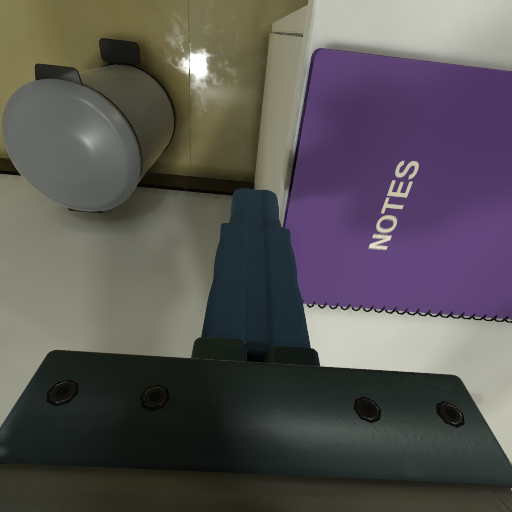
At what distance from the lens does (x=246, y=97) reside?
2.933 feet

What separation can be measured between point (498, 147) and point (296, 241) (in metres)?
0.114

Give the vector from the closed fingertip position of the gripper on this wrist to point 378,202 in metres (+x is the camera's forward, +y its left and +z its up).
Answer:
(0.019, -0.070, 0.004)

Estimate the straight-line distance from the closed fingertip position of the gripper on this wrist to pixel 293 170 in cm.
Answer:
3.6

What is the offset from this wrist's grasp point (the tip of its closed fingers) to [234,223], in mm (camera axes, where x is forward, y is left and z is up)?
(-38, 7, -13)

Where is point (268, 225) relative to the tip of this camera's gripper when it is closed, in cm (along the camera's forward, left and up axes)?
(-3.6, -0.6, -1.4)

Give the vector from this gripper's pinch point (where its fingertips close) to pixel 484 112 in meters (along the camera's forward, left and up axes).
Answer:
(-0.008, -0.111, 0.043)

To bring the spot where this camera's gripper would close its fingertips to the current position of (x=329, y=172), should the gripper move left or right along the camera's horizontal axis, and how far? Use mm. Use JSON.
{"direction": "right", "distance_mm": 40}

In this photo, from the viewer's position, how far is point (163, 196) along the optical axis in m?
0.906

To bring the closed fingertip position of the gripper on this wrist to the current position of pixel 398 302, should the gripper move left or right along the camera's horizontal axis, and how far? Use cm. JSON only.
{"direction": "right", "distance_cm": 10.0}

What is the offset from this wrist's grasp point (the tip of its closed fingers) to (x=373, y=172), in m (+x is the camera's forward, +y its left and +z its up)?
(0.009, -0.064, 0.018)

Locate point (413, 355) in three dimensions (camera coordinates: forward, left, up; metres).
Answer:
(0.278, -0.133, -0.084)

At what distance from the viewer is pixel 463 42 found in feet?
0.499

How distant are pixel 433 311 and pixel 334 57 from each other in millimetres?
179

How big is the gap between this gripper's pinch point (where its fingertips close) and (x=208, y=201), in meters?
0.764

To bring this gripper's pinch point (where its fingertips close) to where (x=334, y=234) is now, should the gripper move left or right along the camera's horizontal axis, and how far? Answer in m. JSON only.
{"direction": "right", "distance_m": 0.048}

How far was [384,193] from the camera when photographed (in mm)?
182

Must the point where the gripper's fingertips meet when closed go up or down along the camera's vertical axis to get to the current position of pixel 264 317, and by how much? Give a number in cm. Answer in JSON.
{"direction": "down", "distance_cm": 4.3}

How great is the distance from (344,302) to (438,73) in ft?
0.463

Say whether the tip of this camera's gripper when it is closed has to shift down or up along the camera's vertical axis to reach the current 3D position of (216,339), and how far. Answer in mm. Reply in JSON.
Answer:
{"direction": "down", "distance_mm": 46}
